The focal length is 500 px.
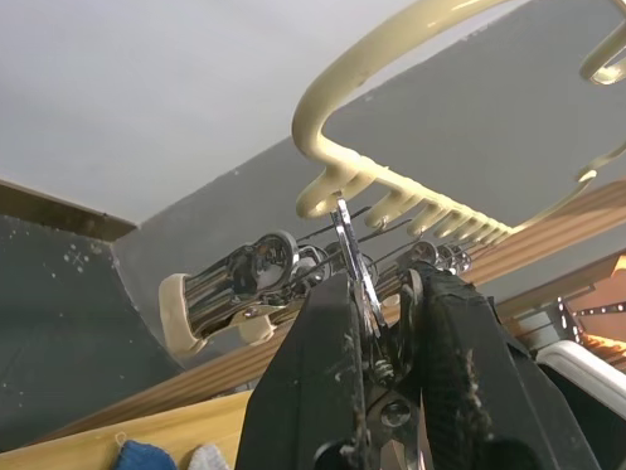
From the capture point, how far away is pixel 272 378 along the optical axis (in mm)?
68

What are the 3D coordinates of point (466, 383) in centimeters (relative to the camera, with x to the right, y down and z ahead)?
(2.0, 2.0, 6.4)

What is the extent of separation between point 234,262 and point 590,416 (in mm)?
117

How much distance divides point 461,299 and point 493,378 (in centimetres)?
1.9

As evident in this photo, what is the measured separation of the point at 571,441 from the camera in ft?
0.193

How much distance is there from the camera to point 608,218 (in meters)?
0.463

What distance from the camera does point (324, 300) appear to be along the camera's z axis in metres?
0.082

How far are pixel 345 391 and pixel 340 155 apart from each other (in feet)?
0.127

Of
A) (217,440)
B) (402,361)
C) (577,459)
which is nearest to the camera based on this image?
(577,459)

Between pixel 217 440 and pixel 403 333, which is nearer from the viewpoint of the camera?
pixel 403 333

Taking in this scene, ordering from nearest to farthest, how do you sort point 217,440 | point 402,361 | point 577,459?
1. point 577,459
2. point 402,361
3. point 217,440

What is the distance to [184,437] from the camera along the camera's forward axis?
1.095 ft

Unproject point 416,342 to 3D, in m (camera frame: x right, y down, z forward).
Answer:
(0.019, 0.019, 0.088)

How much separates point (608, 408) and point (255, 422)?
13.0cm

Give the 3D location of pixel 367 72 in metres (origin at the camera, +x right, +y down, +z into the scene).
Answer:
(0.008, -0.023, 0.070)

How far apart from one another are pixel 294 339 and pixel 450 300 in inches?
1.06

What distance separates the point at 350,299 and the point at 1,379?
1024 millimetres

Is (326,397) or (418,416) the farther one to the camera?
(418,416)

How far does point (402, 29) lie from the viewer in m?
0.064

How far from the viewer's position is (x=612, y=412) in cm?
14.3

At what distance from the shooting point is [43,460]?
24.6cm

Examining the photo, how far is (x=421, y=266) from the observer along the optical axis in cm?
9.9

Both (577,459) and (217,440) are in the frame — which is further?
(217,440)
